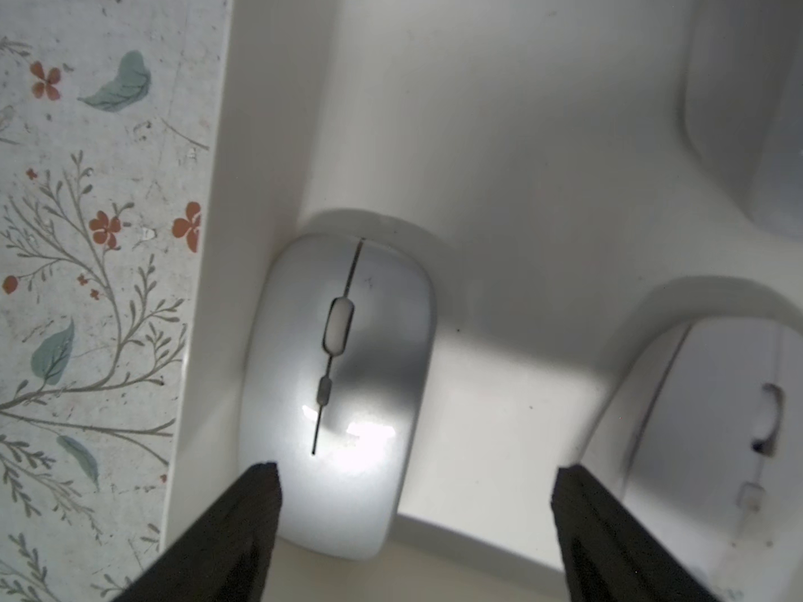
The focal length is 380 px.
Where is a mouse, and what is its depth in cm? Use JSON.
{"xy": [340, 381], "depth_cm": 11.2}
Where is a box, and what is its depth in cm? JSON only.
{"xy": [511, 111], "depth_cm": 11.2}
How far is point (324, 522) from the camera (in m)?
0.12
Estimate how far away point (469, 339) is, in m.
0.13
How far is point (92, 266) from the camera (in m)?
0.14
